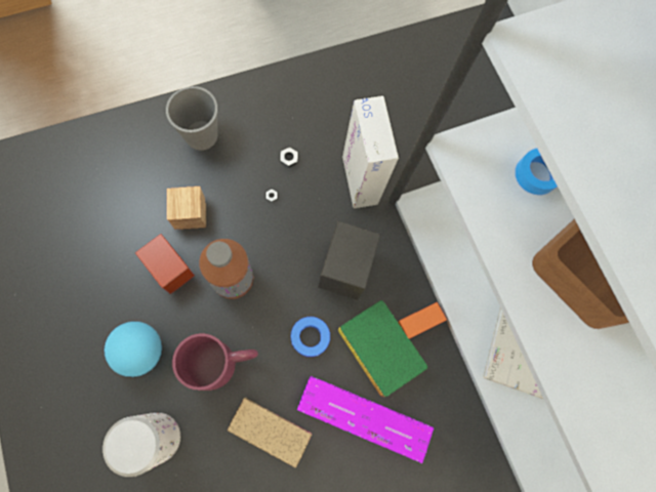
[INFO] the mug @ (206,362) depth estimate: 74.9 cm
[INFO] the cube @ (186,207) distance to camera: 76.2 cm
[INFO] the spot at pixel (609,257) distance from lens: 39.4 cm
